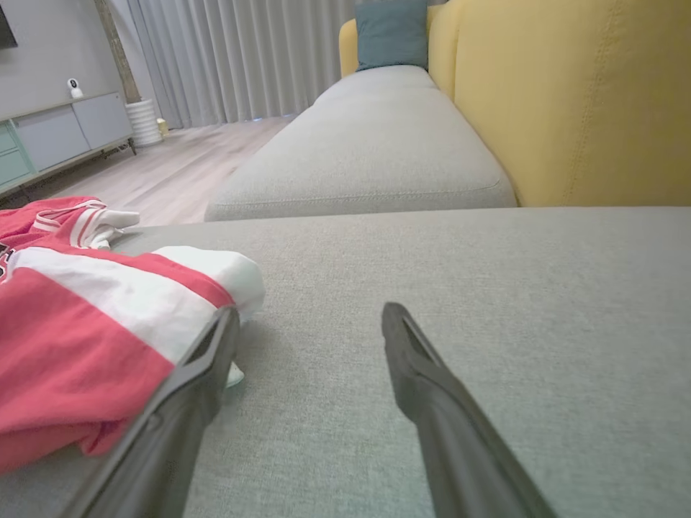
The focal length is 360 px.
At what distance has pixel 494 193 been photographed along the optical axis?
1.966 feet

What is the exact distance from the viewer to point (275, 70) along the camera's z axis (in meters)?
3.56

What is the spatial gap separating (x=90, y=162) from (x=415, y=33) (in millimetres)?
2797

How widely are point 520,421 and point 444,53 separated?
1.82 meters

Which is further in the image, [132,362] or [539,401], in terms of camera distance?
[539,401]

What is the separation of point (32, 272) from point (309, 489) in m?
0.19

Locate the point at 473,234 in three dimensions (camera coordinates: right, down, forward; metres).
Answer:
(0.120, -0.022, 0.352)

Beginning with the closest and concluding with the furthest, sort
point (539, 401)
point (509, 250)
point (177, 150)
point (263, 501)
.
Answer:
point (263, 501) < point (539, 401) < point (509, 250) < point (177, 150)

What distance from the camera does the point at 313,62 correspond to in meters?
3.51

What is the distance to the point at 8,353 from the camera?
165 millimetres

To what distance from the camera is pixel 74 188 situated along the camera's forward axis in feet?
7.24

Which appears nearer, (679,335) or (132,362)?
(132,362)

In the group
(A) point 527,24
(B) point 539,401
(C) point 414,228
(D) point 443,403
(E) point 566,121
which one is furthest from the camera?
(A) point 527,24

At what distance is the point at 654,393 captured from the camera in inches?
7.39

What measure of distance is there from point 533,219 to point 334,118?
77.3 centimetres

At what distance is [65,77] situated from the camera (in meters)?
2.60

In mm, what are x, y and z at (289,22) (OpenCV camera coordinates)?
(-520, -2176, 3363)

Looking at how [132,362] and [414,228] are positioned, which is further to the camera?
[414,228]

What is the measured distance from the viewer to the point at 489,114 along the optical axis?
2.802 feet

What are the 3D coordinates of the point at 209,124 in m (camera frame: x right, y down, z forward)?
(-1.493, -1.477, 3.865)

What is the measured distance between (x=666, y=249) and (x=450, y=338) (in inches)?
8.49

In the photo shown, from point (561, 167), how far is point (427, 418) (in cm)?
55.8

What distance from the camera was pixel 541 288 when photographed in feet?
0.87
